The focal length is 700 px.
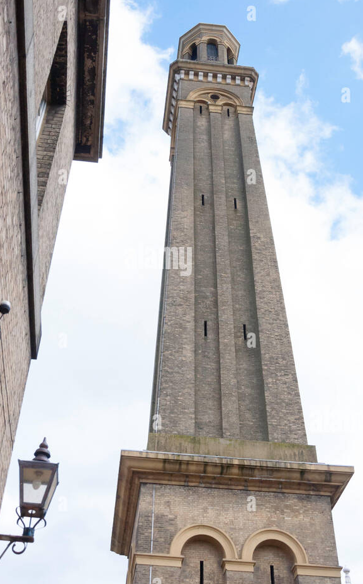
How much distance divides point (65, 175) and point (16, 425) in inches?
194

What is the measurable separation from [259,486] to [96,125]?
27.4ft

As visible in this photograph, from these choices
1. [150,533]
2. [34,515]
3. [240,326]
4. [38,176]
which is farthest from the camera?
[240,326]

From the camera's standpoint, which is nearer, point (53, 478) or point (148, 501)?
point (53, 478)

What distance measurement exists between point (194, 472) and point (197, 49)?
24.4m

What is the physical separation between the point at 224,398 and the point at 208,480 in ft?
11.4

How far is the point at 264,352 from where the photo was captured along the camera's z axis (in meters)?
19.2

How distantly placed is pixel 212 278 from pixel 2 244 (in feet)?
49.7

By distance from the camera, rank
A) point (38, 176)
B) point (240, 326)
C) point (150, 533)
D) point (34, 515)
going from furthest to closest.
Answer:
point (240, 326) > point (150, 533) > point (38, 176) > point (34, 515)

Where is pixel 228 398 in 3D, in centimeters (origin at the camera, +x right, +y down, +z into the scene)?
(121, 279, 1838)

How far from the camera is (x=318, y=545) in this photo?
14.6m

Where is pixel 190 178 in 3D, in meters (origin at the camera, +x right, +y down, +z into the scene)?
(0.33, -3.99, 24.71)

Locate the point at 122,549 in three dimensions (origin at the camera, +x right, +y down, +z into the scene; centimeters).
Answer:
(-149, 647, 1762)

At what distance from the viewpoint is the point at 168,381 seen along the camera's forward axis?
18.1 meters

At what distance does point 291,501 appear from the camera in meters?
15.2

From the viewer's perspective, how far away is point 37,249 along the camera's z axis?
8669mm

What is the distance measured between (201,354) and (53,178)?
10144mm

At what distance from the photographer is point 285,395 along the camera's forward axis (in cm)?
1816

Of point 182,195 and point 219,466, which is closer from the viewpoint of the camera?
point 219,466

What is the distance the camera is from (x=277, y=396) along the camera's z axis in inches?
713

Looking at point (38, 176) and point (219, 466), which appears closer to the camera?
point (38, 176)

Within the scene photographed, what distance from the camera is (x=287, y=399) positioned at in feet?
59.2

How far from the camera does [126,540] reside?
17026mm
